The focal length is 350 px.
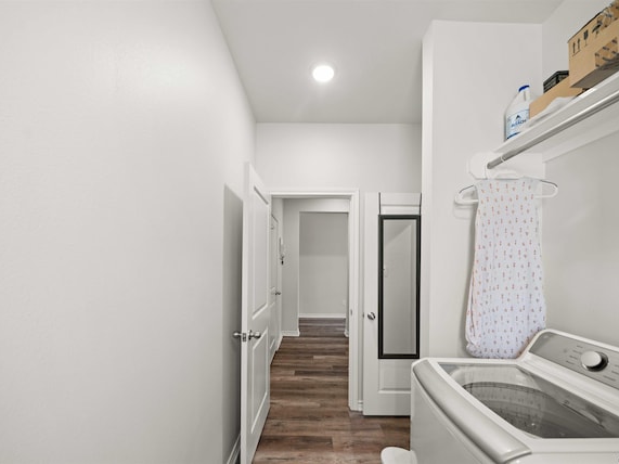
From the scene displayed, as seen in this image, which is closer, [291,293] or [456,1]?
[456,1]

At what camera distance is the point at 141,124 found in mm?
979

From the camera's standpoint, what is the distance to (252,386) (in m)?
2.16

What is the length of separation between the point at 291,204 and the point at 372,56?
398 centimetres

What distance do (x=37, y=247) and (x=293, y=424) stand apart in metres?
2.56

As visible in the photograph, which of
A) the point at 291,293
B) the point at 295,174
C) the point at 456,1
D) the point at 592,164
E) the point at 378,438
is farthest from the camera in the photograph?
the point at 291,293

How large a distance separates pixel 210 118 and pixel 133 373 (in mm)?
1169

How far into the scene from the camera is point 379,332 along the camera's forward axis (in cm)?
295

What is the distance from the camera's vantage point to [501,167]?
166 centimetres

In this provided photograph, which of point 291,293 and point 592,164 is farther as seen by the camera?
point 291,293

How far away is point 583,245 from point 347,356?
353 centimetres

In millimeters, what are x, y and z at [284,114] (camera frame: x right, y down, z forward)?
(-210, -987, 2902)

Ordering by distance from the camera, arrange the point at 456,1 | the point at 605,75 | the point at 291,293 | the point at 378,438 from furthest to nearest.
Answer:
the point at 291,293
the point at 378,438
the point at 456,1
the point at 605,75

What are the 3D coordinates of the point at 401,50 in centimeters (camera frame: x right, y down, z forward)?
(53, -104, 198)

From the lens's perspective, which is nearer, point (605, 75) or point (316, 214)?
point (605, 75)

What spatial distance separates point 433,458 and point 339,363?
3.29 metres

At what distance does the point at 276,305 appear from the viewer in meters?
4.99

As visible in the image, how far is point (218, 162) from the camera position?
1806 mm

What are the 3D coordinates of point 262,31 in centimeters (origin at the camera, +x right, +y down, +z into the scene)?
(-25, -106, 183)

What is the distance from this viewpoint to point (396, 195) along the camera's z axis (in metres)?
2.94

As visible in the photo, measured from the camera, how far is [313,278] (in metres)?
7.11

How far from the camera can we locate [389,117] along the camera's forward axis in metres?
2.95

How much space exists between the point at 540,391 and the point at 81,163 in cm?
146
